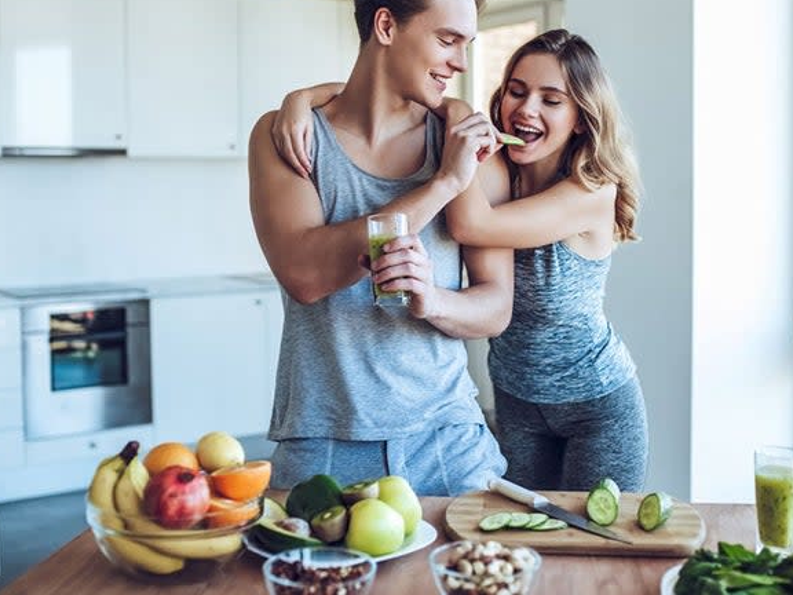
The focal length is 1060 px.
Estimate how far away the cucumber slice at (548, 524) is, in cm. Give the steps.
Endpoints: (529, 527), (567, 527)
Physical size: about 5.6 cm
Apparent size = 567 - 529 = 38 px
Distance from the camera = focal length * physical size / apparent size = 1060 * 5.6 / 38 = 156.2 cm
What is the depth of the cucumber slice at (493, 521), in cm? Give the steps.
Endpoints: (478, 526), (511, 517)
Physical size: about 4.9 cm
Apparent size = sqrt((511 - 478)^2 + (526 - 517)^2) = 34 px
Distance from the camera = focal length * physical size / apparent size = 1060 * 4.9 / 34 = 152.8 cm
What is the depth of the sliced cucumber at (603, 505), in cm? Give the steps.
Endpoints: (605, 478), (605, 526)
Physical size: about 7.2 cm
Apparent size = 526 - 478 = 48 px
Distance from the camera = focal length * physical size / apparent size = 1060 * 7.2 / 48 = 159.0 cm
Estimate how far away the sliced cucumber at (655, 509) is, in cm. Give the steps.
Endpoints: (653, 491), (653, 531)
Physical size: about 5.8 cm
Apparent size = 531 - 491 = 40 px
Distance from the camera = focal length * physical size / apparent size = 1060 * 5.8 / 40 = 153.7 cm
